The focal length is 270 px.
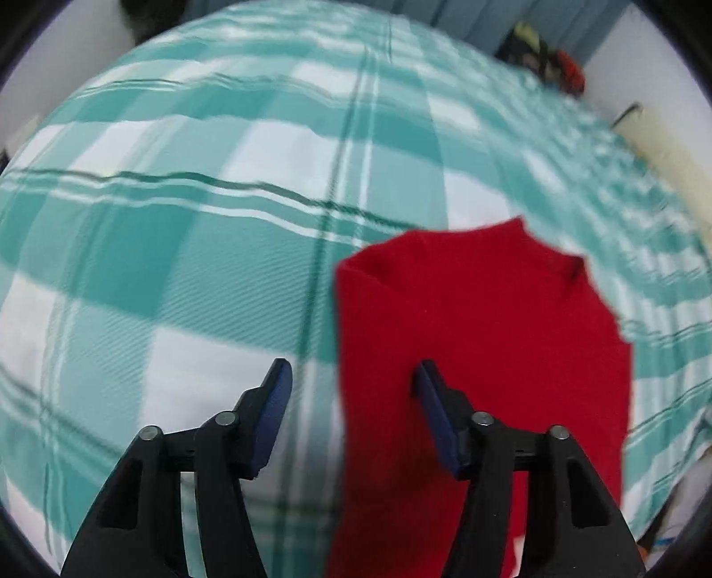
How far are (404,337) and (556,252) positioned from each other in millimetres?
206

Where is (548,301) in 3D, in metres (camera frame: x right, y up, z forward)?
(0.164, -0.006, 0.189)

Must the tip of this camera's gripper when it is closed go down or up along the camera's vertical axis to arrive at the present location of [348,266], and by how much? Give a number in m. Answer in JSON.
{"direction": "up", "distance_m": 0.050}

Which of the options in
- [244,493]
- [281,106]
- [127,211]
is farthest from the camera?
[281,106]

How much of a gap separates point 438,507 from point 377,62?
49.7 centimetres

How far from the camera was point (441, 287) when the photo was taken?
6.22 inches

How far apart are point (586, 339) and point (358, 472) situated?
0.798 ft

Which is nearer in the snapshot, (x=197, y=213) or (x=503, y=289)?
(x=197, y=213)

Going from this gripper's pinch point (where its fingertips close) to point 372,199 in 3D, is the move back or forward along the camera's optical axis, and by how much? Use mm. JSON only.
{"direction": "forward", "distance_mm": 47}

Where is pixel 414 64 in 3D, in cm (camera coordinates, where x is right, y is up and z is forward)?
(10.6, 39.8, 34.2)

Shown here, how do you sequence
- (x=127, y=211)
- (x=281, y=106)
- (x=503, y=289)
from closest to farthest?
(x=127, y=211)
(x=503, y=289)
(x=281, y=106)

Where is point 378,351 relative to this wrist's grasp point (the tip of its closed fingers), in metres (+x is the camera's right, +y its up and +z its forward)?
(0.012, 0.007, 0.001)

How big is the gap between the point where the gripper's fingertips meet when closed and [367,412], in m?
0.024

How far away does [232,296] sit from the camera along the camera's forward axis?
130 mm

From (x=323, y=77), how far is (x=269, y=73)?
0.206 ft

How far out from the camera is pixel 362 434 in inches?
4.66

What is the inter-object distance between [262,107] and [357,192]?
5.09 inches

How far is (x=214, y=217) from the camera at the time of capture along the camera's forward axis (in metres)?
0.142

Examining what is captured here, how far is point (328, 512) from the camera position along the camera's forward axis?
0.333 ft

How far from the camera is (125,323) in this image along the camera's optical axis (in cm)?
10.8

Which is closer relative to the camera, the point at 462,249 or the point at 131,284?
the point at 131,284

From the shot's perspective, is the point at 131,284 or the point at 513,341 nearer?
the point at 131,284

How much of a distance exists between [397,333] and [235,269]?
0.295 feet

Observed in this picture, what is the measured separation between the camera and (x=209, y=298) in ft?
0.412

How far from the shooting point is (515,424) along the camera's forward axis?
0.457ft

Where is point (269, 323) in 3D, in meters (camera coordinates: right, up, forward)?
(-0.041, -0.014, 0.130)

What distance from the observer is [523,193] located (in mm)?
250
